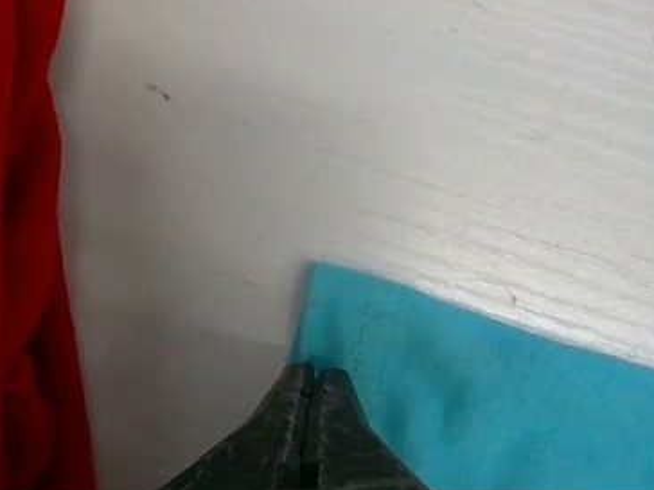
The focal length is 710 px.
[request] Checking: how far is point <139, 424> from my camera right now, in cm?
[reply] 15.3 cm
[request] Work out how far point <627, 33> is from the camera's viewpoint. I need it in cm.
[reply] 15.5 cm
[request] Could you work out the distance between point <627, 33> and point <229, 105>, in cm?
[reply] 8.8 cm
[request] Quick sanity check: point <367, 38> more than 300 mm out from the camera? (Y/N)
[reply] N
